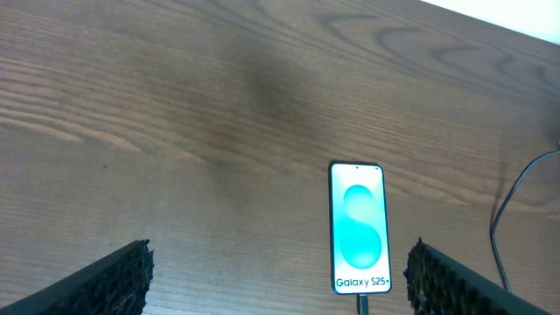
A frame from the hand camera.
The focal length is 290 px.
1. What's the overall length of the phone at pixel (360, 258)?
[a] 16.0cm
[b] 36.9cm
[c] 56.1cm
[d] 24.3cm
a
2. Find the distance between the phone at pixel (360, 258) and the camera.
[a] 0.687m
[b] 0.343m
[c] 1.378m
b
